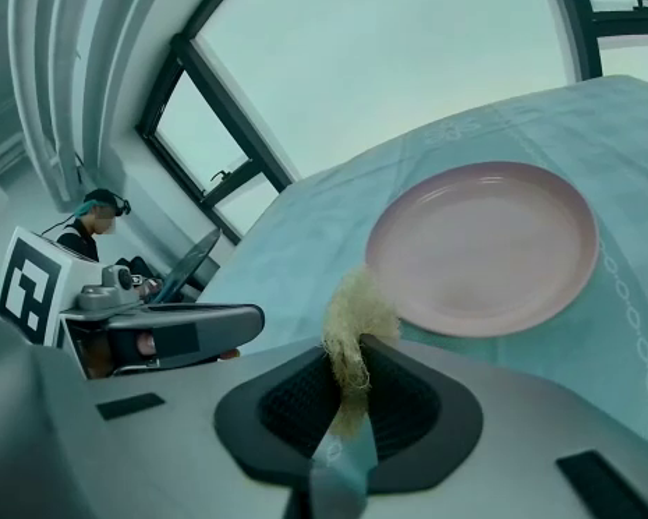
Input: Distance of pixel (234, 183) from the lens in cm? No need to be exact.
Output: about 140 cm
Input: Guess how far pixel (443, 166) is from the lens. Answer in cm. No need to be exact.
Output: about 34 cm
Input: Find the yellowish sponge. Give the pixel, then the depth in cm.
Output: (358, 321), 11 cm
